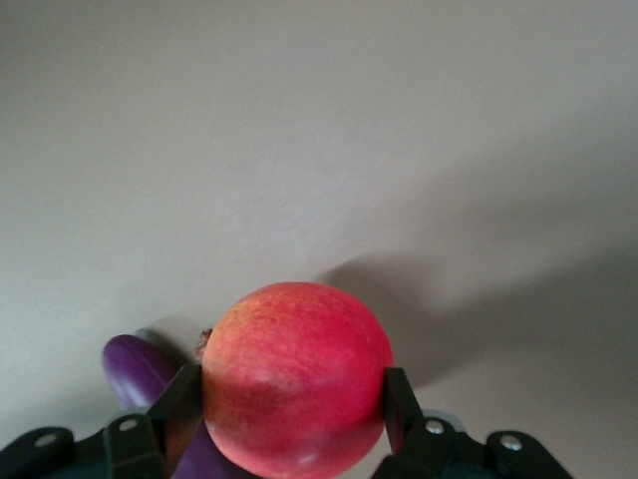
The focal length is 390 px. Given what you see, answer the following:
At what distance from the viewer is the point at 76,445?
107 mm

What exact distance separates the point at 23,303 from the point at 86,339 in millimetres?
64

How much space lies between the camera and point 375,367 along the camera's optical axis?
142 millimetres

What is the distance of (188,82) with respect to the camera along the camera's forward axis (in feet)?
0.77

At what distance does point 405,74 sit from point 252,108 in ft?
0.29

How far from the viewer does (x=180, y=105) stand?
0.24 meters

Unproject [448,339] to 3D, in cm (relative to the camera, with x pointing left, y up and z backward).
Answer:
(-6.9, -5.4, -21.0)

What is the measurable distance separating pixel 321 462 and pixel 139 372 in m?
0.15

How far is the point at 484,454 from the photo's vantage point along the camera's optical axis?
0.10 meters

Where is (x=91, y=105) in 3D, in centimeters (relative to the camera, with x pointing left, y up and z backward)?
(15.5, 9.1, -25.7)

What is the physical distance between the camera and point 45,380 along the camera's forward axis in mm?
302

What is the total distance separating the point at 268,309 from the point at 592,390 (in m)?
0.17

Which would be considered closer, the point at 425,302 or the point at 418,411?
the point at 418,411

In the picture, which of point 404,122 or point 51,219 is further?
point 51,219

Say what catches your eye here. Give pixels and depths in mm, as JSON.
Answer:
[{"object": "eggplant", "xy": [141, 368], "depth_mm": 234}, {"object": "apple", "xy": [297, 377], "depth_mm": 131}]

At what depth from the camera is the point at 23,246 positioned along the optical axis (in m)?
0.29

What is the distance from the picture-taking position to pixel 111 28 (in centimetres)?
24.6

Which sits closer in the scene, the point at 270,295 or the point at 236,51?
the point at 270,295
